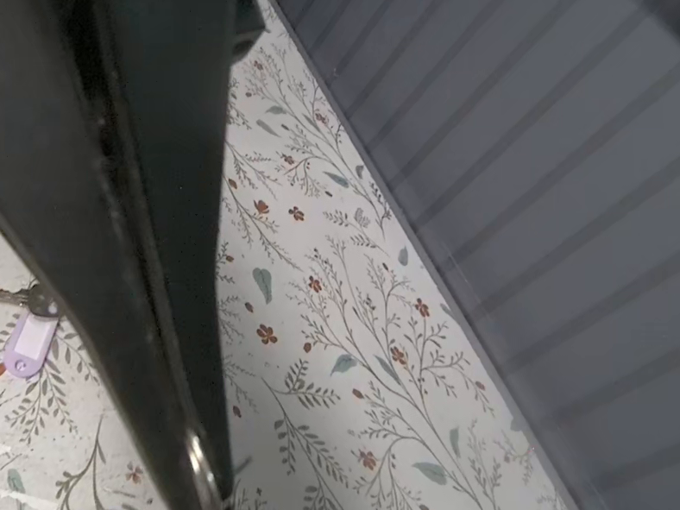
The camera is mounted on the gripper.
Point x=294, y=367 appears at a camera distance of 17.2 in.
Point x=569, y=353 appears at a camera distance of 23.3 in.
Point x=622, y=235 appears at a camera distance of 21.9 in.
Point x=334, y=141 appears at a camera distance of 26.2 in.
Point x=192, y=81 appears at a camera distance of 2.9 in.
